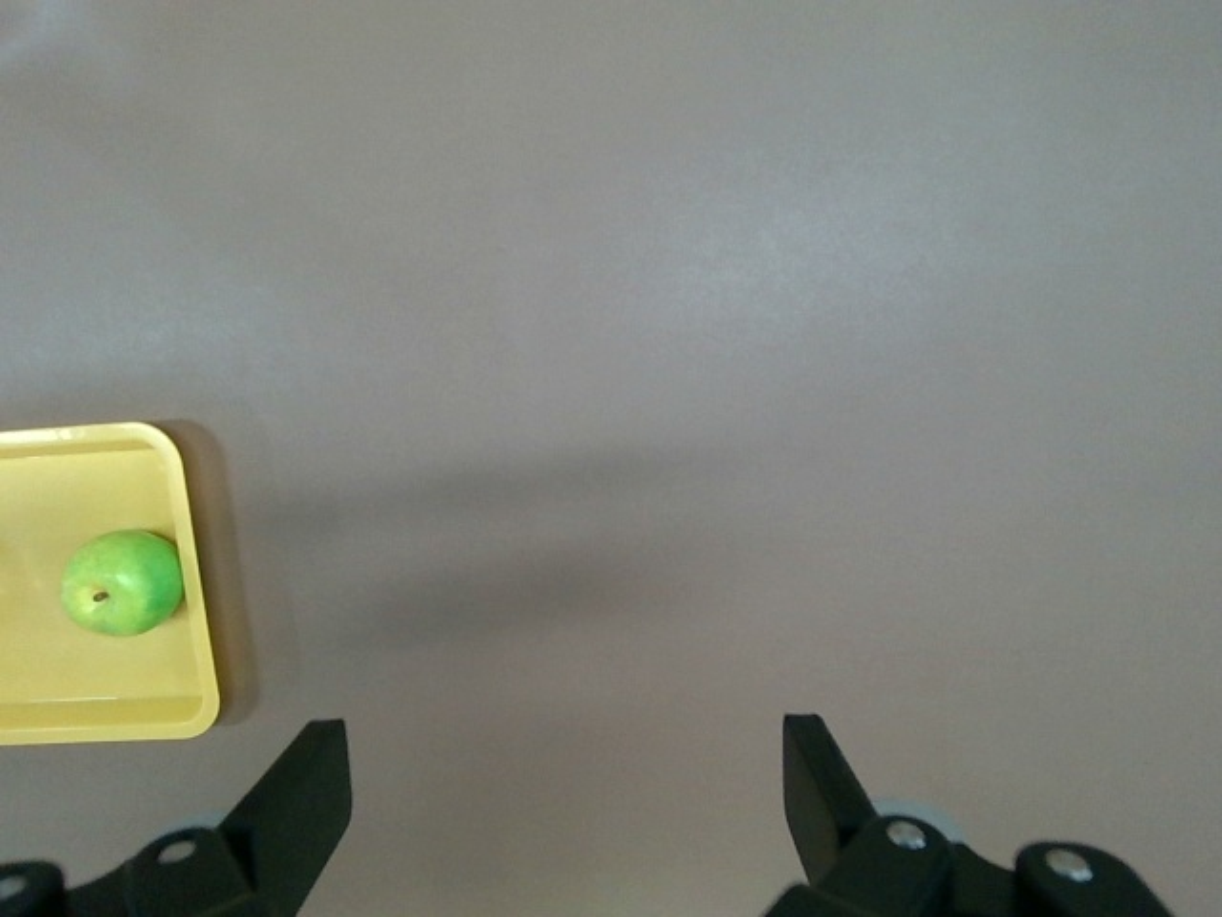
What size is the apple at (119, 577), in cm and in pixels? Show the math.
True size: about 7.9 cm
Endpoints: (111, 534), (131, 635)
Size in pixels = sqrt((131 - 111)^2 + (635 - 534)^2) = 103 px
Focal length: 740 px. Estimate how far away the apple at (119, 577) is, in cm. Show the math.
Distance from the camera = focal length * true size / size in pixels = 740 * 7.9 / 103 = 56.8 cm
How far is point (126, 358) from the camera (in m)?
0.591
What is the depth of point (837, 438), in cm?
55.2
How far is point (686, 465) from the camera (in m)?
0.565
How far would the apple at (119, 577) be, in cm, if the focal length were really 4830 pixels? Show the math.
Distance from the camera = focal length * true size / size in pixels = 4830 * 7.9 / 103 = 370.5 cm
